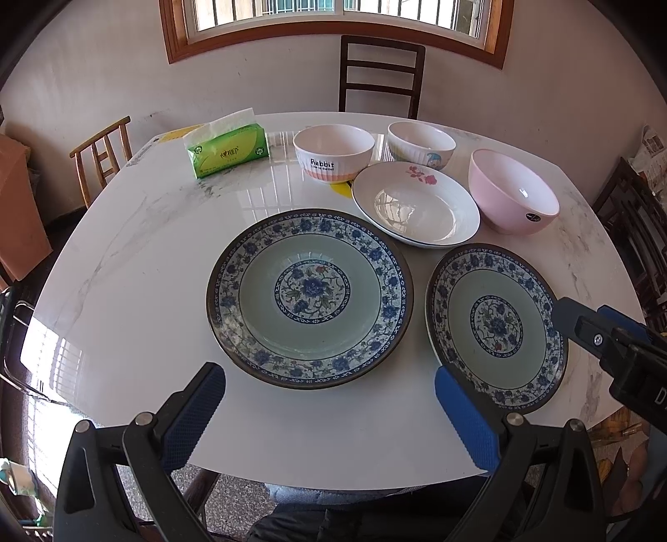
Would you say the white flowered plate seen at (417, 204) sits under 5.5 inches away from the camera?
no
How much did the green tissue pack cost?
I can't tell its price from the picture.
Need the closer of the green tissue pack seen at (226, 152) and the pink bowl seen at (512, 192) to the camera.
The pink bowl, I think.
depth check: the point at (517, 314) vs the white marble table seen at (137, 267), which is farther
The white marble table seen at (137, 267) is the more distant one.
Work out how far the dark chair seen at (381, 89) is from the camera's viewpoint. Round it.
Somewhere near 32 inches.
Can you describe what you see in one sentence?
I see a white marbled table holding patterned plates, several bowls and a green tissue pack, with chairs around it, a window behind and black and blue gripper jaws in front.
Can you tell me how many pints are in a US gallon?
Eight pints
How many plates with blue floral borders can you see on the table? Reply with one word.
Two
